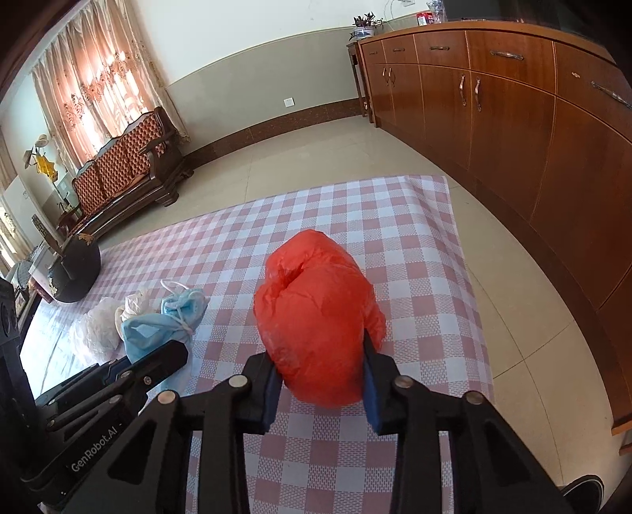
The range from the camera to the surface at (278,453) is 10 cm.
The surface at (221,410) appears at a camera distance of 6 cm.
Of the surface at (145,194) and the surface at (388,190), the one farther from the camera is the surface at (145,194).
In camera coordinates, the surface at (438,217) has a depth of 21 cm.
